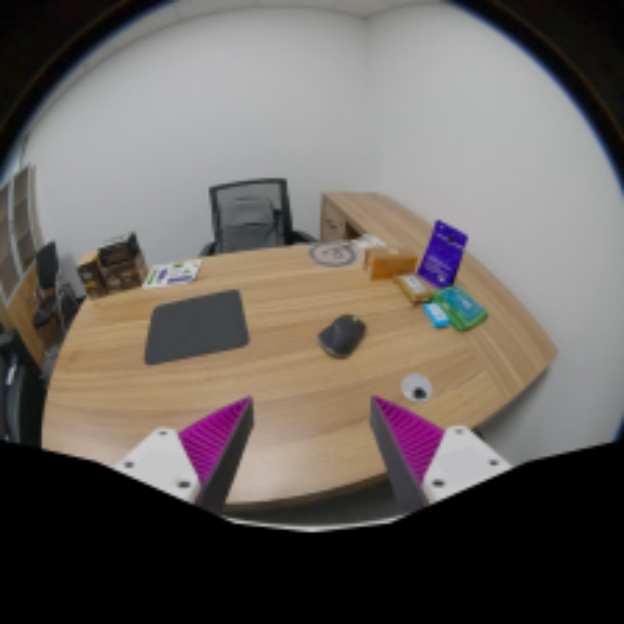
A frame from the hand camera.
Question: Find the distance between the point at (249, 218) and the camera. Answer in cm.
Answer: ~110.0 cm

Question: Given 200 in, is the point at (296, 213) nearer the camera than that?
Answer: yes

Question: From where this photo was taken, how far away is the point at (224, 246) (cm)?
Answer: ~107.0 cm

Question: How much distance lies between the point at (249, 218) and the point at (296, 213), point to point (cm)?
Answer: ~84.5 cm

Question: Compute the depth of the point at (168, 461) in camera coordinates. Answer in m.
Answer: ~0.072 m

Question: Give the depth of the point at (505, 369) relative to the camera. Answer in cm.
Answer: ~45.6 cm

